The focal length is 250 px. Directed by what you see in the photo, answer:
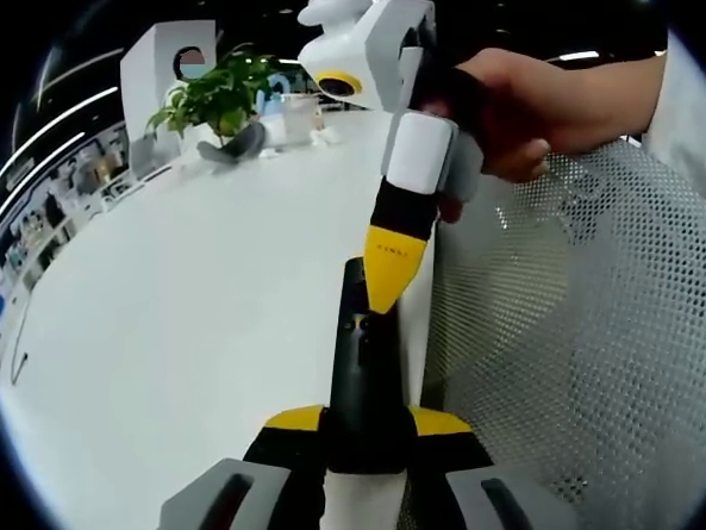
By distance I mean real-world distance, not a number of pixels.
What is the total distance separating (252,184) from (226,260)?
21.5 centimetres

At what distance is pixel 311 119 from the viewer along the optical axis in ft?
1.772

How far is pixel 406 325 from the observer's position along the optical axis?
165 millimetres

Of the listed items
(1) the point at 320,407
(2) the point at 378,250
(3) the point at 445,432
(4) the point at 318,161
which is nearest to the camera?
(3) the point at 445,432

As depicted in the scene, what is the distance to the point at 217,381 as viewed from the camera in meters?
0.135

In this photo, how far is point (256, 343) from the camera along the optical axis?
0.158 metres

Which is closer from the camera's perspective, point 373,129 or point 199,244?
point 199,244

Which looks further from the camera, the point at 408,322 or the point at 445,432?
the point at 408,322

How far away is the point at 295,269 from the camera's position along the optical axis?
21.4cm

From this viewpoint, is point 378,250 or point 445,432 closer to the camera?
point 445,432

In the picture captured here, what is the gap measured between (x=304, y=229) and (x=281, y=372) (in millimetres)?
161

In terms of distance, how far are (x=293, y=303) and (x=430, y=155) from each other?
0.455ft

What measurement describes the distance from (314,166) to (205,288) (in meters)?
0.313

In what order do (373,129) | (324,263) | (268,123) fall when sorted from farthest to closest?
(373,129) > (268,123) > (324,263)

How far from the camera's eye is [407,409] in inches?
3.81

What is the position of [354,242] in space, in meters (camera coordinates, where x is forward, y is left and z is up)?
(0.239, -0.001, 0.021)

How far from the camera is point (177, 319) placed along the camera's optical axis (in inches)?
6.93

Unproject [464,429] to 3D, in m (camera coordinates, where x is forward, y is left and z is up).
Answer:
(0.073, -0.041, -0.061)

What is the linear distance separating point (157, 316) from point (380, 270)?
208 mm

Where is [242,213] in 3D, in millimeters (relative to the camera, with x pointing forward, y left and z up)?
(309, 148, 70)

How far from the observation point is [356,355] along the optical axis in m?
0.125

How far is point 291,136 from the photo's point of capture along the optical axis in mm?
558

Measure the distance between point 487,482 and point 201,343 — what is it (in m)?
0.190
